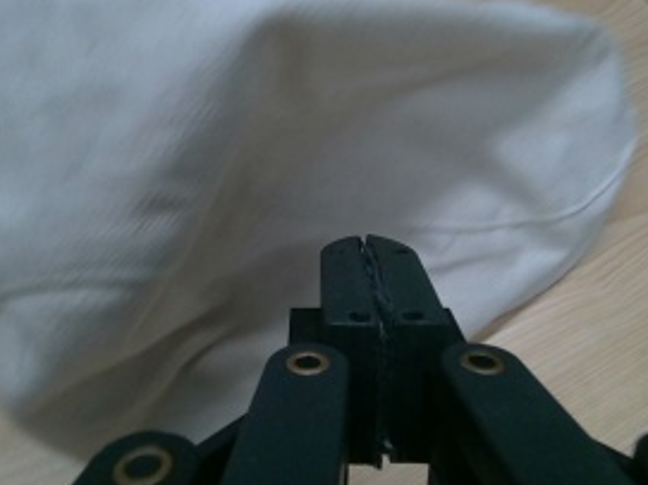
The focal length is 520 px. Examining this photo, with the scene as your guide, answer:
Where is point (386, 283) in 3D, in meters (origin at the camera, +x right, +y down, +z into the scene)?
(0.011, 0.007, 0.092)

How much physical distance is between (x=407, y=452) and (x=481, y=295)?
116 millimetres

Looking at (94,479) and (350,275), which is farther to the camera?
(350,275)

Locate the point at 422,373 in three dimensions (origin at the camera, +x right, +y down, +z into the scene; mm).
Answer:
(15, 20, 80)

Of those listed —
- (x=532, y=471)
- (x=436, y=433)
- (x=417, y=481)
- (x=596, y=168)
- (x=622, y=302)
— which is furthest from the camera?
(x=596, y=168)

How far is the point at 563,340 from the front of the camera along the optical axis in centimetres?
18.1

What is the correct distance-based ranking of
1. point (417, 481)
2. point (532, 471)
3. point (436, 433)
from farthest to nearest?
point (417, 481) > point (436, 433) > point (532, 471)

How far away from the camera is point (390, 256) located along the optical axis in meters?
0.10

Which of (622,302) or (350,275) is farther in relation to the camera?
(622,302)

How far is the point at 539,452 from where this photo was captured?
0.06 metres

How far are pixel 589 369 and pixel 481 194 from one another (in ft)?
0.24

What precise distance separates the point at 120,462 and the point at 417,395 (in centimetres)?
4.4

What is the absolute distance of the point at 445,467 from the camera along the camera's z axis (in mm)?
74

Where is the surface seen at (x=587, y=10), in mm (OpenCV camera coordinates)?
(140, -123, 280)

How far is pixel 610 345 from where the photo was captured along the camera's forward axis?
0.594ft

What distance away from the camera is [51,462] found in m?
0.15

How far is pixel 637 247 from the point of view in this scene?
202 millimetres

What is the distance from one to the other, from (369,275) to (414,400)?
0.084 ft

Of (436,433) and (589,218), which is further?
(589,218)

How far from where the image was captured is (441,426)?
0.07 meters

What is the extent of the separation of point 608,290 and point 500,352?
141 millimetres

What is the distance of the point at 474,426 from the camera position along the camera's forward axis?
61mm

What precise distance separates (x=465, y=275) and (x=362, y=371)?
0.12 m
